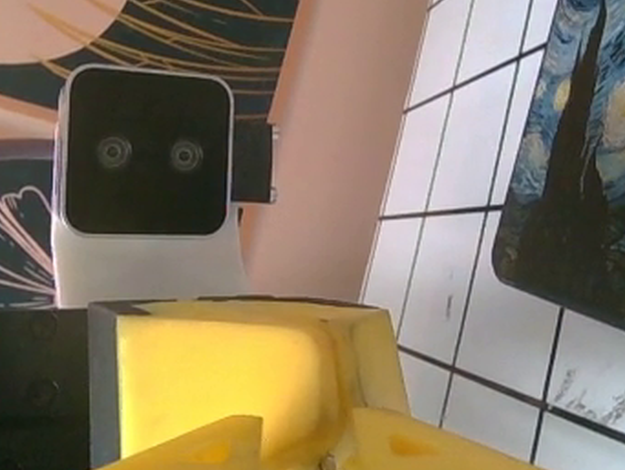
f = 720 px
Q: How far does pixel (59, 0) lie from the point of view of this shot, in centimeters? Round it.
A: 66
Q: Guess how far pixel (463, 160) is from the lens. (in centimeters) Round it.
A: 50
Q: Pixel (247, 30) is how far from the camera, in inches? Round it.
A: 28
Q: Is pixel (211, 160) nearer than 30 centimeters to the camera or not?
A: yes
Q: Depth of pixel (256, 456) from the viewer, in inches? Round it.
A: 3
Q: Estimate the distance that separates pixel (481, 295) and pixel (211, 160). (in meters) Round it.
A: 0.28
